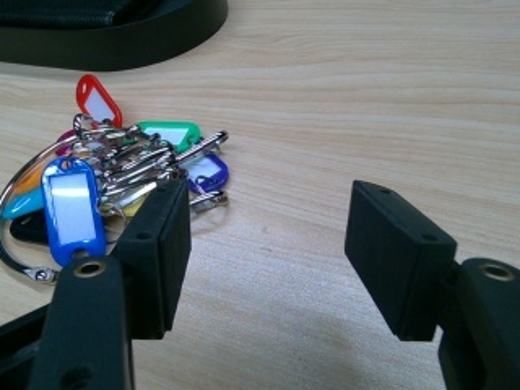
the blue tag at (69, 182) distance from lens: 14.8 centimeters.
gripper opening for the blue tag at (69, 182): 2.1 centimeters.
